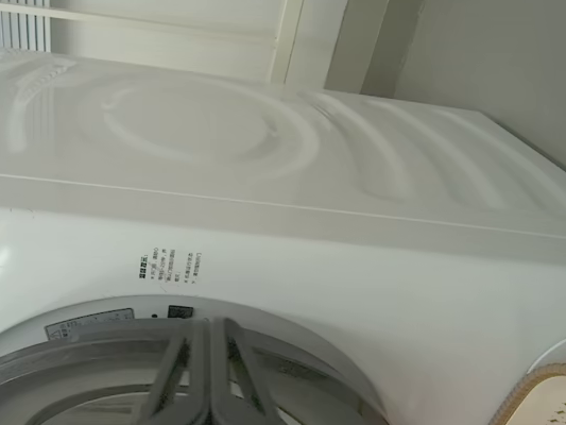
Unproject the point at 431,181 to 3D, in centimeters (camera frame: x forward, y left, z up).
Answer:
(54.7, -14.3, 3.0)

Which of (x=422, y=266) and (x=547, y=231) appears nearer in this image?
(x=422, y=266)

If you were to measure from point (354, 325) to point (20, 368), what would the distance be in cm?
27.0

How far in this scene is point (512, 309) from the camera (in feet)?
1.52

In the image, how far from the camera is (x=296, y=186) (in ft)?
1.56

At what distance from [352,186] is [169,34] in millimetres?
836

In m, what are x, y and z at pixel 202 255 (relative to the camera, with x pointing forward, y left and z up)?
(0.390, 0.061, -0.032)

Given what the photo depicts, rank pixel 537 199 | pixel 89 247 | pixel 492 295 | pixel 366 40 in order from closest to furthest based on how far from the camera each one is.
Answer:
pixel 89 247 < pixel 492 295 < pixel 537 199 < pixel 366 40

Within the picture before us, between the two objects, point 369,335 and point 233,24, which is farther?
point 233,24

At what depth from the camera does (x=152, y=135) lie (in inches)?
20.21

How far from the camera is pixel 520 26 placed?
0.77 m

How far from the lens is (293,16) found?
3.684ft

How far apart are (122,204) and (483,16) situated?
2.264ft

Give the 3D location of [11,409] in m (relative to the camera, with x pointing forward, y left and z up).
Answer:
(0.397, 0.227, -0.166)

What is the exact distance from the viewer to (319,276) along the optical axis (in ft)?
1.36

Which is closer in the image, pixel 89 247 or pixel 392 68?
pixel 89 247

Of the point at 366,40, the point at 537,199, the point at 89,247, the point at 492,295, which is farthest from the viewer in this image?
the point at 366,40

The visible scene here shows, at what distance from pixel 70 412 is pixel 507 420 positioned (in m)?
0.41

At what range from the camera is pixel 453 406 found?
1.694ft

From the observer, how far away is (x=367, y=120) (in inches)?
26.74

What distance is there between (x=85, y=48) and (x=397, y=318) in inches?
39.42

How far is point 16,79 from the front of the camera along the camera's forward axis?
581 mm

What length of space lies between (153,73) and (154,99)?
10.3cm
